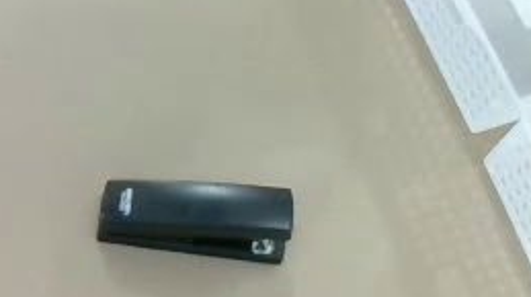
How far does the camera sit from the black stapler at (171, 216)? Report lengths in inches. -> 17 in
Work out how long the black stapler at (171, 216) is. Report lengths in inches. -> 4 in
